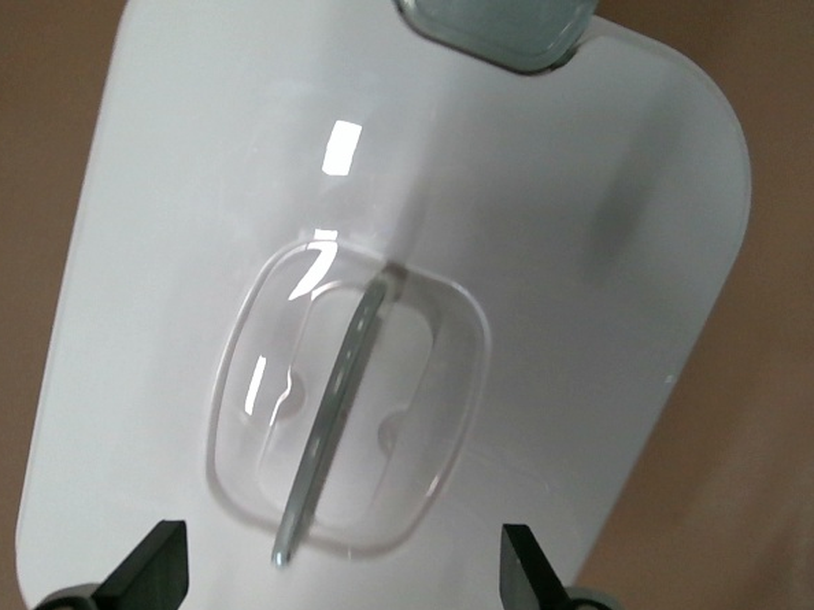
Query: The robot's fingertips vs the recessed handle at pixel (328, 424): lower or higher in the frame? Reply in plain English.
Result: The robot's fingertips are lower in the frame.
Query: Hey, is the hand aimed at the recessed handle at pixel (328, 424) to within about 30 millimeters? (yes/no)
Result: yes
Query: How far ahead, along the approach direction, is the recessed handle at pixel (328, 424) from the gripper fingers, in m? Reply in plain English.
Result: Along where the gripper points, the separation between its tips and the recessed handle at pixel (328, 424) is 0.083 meters.
